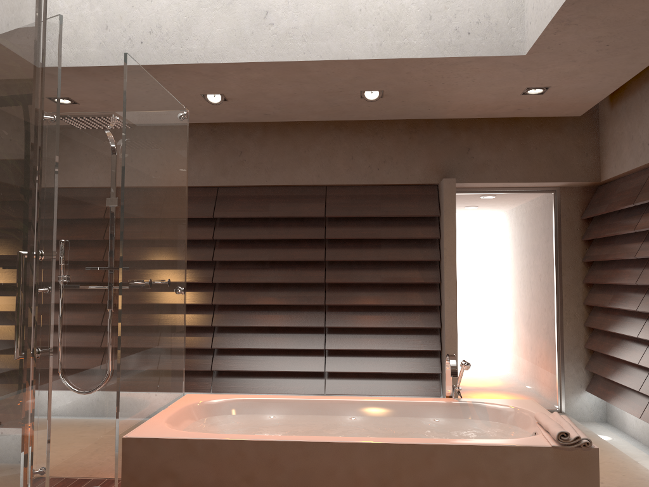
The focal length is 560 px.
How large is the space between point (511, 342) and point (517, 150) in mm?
1698

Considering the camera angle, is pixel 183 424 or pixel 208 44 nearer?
pixel 183 424

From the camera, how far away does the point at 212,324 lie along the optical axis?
4.86 m

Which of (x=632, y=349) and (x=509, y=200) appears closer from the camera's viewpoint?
(x=632, y=349)

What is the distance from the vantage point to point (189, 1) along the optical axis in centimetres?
348

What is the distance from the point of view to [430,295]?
4790 millimetres

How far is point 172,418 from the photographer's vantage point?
2.82m

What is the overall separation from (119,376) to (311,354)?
8.42 feet

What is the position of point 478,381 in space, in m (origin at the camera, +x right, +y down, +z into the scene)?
(1.38, 1.23, 5.03)

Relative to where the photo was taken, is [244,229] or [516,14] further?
[244,229]

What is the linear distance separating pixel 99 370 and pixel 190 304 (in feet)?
5.13

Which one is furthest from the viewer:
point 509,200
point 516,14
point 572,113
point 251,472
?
point 509,200

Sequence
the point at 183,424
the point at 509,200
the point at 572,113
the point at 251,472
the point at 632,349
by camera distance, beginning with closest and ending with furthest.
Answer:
the point at 251,472 < the point at 183,424 < the point at 632,349 < the point at 572,113 < the point at 509,200

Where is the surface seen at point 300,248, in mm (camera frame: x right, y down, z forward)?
(-213, 47, 4901)

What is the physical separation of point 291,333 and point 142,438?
8.20 feet

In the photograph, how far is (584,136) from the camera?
4810 millimetres

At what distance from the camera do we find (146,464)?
2418mm

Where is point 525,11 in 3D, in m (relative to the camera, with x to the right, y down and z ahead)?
(1.18, -1.37, 3.31)

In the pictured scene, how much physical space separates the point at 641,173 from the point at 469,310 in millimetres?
1778

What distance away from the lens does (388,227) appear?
4.86 m

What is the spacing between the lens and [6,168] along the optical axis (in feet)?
2.80

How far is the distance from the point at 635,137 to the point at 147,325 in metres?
3.67

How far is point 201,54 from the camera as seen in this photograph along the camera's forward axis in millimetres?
3455
